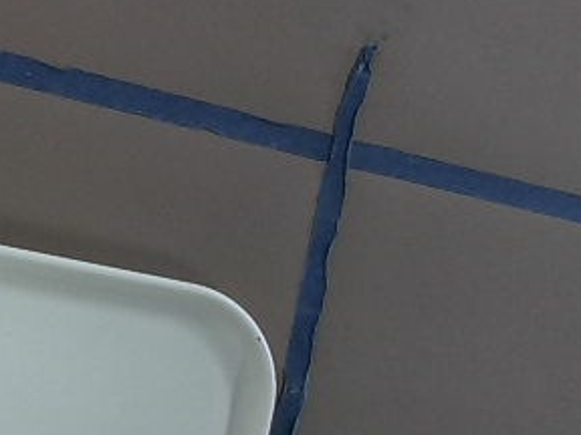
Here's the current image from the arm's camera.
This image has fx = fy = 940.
[request] Need depth of the spot at column 511, row 99 from the camera. Measure in centimetres. Tell me briefly.
[reply] Looks like 35.2 centimetres.
[request] How far is the spot at column 174, row 95 from where the picture was taken in centimetres? Answer in a sentence.
[reply] Its depth is about 31.0 centimetres.
[request] Is the spot at column 505, row 341 nearer than 20 centimetres to the camera or not? Yes or no?
[reply] no
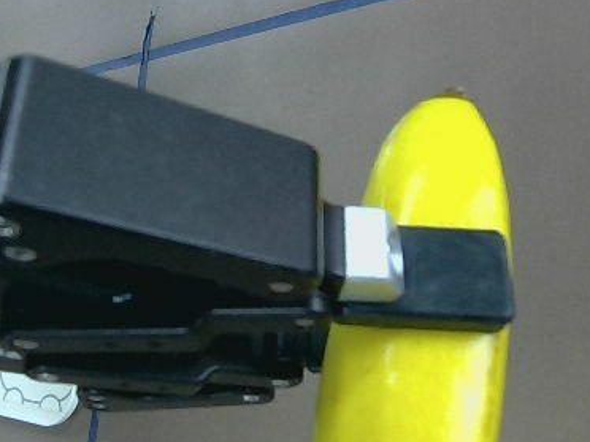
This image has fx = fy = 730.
[request] Need depth of the spot at column 281, row 53 from the camera. Measure in centimetres. Tell me briefly.
[reply] Looks like 54.1 centimetres.
[request] How far is the spot at column 132, row 122 from where the picture was taken in centimetres? Answer in a sentence.
[reply] Its depth is about 11.8 centimetres.
[request] Is the spot at column 245, row 184 nearer than 20 centimetres to the camera or not? Yes or no?
[reply] yes
